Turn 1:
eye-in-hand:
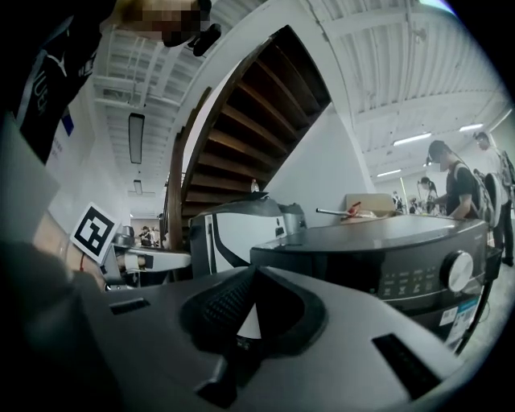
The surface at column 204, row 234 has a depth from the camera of 2.4 feet.
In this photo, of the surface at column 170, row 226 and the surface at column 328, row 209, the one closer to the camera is the surface at column 170, row 226.
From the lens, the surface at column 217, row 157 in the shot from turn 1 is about 4.4 feet away.
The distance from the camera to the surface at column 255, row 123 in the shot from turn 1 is 4.0 feet.
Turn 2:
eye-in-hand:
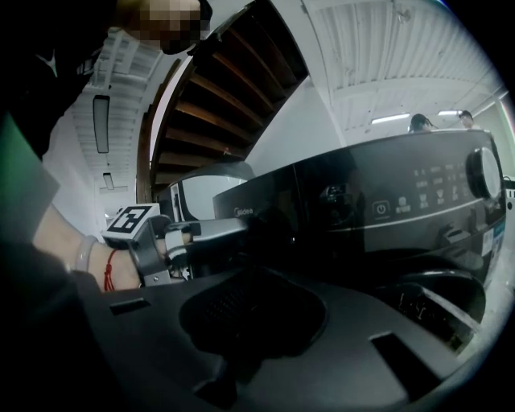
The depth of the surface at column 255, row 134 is 5.6 feet.
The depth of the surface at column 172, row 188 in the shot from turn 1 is 4.4 feet.
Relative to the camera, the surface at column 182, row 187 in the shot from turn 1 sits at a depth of 4.6 feet.
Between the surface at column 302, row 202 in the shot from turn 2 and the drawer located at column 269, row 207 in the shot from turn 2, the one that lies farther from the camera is the drawer located at column 269, row 207 in the shot from turn 2.
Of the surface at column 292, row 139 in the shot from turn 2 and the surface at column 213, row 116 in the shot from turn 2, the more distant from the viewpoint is the surface at column 292, row 139 in the shot from turn 2.
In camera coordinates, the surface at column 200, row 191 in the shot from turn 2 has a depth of 1.7 feet.
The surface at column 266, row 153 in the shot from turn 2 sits 5.7 feet from the camera.
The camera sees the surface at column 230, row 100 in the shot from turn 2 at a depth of 3.4 feet.
